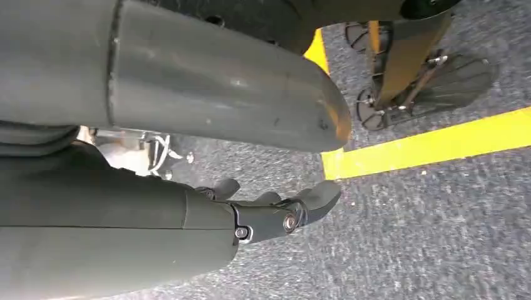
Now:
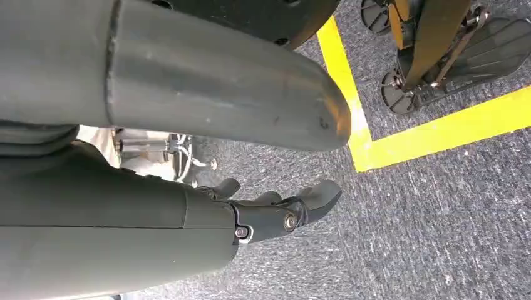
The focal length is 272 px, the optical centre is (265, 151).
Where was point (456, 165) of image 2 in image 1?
[414, 183]
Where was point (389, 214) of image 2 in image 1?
[352, 221]
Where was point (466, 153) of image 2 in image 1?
[424, 172]
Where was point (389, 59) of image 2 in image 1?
[366, 77]
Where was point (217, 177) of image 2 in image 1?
[192, 171]
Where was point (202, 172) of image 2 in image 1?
[177, 165]
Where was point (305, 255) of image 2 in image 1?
[270, 254]
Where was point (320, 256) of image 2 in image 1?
[284, 256]
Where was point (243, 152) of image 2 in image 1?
[220, 148]
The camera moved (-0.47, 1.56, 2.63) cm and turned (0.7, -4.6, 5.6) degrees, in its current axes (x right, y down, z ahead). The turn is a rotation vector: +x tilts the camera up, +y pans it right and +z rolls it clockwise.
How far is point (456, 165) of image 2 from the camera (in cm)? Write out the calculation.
Match in image 1: (414, 183)
Lens distortion: small
Without the rotation = (414, 183) rotated by (-0.7, 4.6, -5.6) degrees = (447, 171)
Parallax in x = 447 - 456 = -9 px, too small to triangulate
Estimated depth ≈ 60.4 cm
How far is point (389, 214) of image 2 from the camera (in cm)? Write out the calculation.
Match in image 1: (352, 221)
Lens distortion: small
Without the rotation = (352, 221) rotated by (-0.7, 4.6, -5.6) degrees = (384, 217)
Parallax in x = 384 - 389 = -5 px, too small to triangulate
Estimated depth ≈ 71.3 cm
